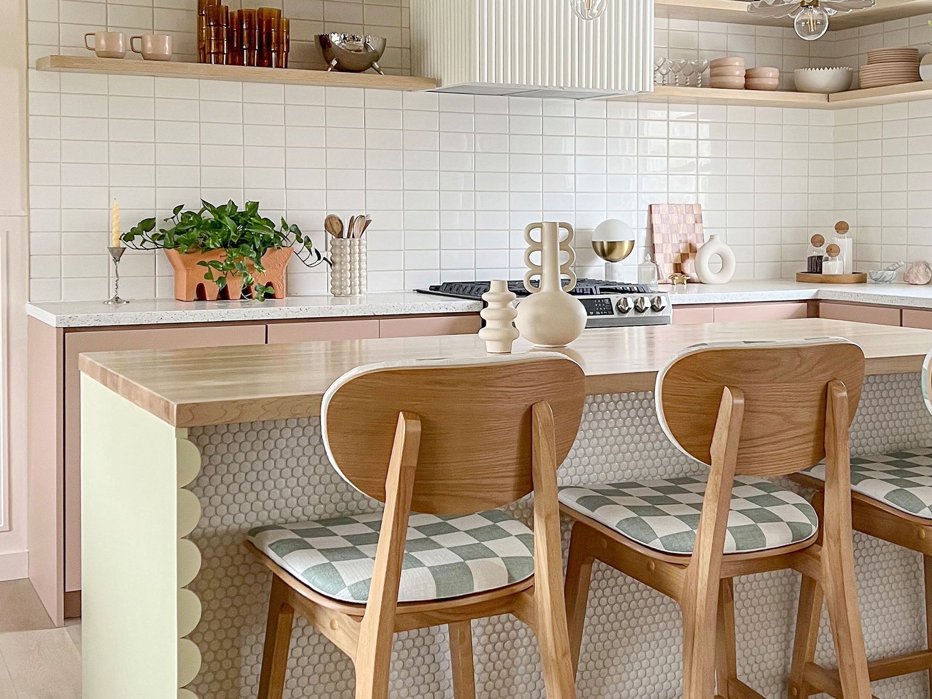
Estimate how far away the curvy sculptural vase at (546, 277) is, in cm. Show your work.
Endpoints: (555, 221), (547, 345)
True size: about 24.8 cm
Size in the image = sqrt((555 - 547)^2 + (345 - 221)^2) = 124 px
Focal length: about 1240 px
Depth = focal length * true size / size in the image = 1240 * 24.8 / 124 = 248.0 cm
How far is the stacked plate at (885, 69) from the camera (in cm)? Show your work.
Endpoints: (858, 69), (920, 62)
True size: about 25.8 cm
Size in the image = sqrt((920 - 858)^2 + (69 - 62)^2) = 62 px
Depth = focal length * true size / size in the image = 1240 * 25.8 / 62 = 516.0 cm
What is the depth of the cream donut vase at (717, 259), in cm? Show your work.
Endpoints: (715, 236), (715, 283)
True size: about 19.8 cm
Size in the image = 283 - 236 = 47 px
Depth = focal length * true size / size in the image = 1240 * 19.8 / 47 = 522.4 cm
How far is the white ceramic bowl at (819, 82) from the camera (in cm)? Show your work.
Endpoints: (793, 80), (852, 80)
True size: about 25.8 cm
Size in the image = 852 - 793 = 59 px
Depth = focal length * true size / size in the image = 1240 * 25.8 / 59 = 542.2 cm
